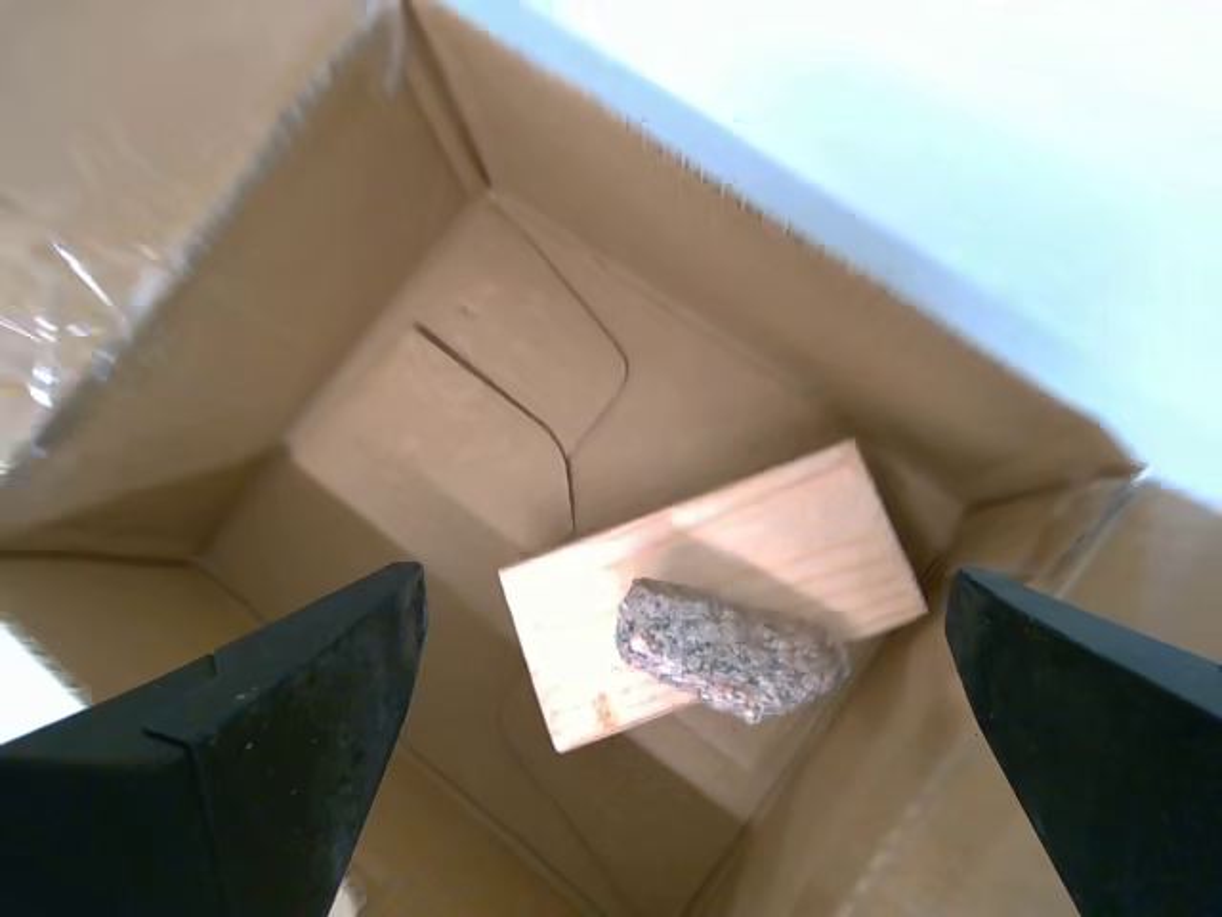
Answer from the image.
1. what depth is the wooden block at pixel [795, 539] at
about 237 millimetres
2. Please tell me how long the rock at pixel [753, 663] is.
about 63 millimetres
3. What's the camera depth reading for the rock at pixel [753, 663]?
about 199 millimetres
